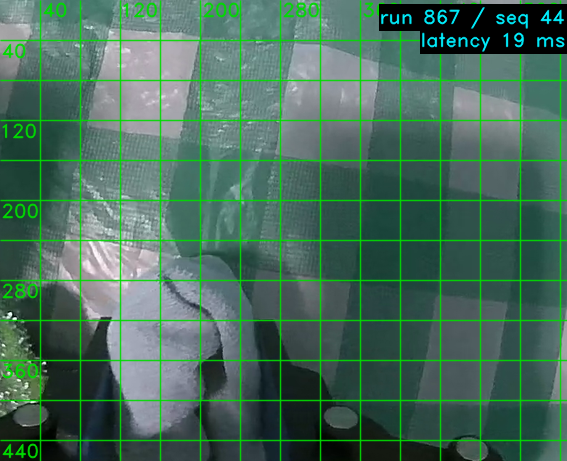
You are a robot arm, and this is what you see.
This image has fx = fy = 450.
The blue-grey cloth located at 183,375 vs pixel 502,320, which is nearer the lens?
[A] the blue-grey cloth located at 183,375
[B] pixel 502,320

A

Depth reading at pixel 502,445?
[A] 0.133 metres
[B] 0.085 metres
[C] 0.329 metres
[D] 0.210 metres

A

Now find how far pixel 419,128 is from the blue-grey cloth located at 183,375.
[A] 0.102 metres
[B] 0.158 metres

A

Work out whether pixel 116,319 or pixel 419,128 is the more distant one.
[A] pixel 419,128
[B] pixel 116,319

A

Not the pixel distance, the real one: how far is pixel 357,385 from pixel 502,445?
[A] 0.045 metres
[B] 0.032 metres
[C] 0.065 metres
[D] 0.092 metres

C

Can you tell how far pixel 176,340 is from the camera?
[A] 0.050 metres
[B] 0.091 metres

B

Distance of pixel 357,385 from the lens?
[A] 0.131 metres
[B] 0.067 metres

A

